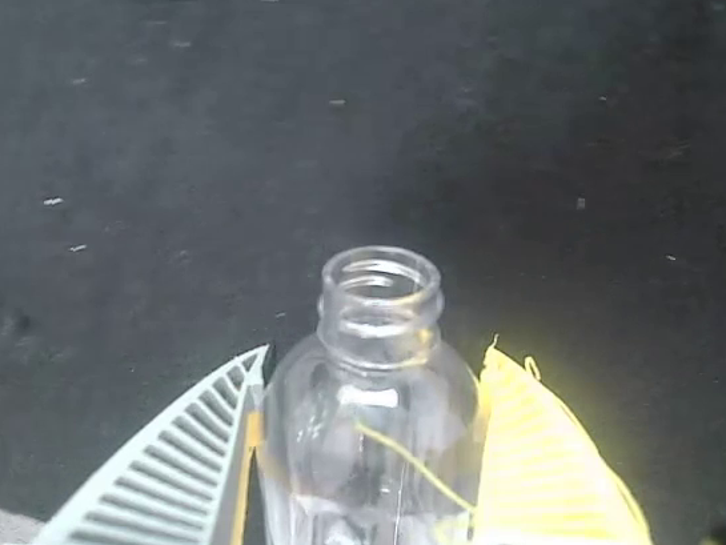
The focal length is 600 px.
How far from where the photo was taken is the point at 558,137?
15.7 centimetres

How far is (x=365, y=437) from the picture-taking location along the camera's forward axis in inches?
4.28

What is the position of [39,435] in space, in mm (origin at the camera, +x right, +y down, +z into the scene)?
(-106, 53, 198)

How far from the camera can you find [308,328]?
0.591 feet

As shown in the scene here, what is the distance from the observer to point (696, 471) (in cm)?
19.7

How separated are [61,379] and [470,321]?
127 millimetres

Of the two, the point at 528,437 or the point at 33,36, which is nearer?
the point at 528,437

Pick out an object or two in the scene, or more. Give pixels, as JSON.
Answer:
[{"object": "clear bottle", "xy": [381, 293]}]

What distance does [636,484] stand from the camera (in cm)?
20.0

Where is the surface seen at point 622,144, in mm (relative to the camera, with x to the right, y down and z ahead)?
(67, -33, 157)

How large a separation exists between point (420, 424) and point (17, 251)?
130mm

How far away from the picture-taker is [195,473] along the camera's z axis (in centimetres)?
9.3

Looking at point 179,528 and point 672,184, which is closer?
point 179,528

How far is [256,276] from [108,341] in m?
0.051

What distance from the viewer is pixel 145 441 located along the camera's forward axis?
0.098m

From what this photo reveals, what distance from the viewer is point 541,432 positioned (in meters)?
0.104

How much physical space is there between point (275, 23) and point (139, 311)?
0.090m

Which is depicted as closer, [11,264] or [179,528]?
[179,528]
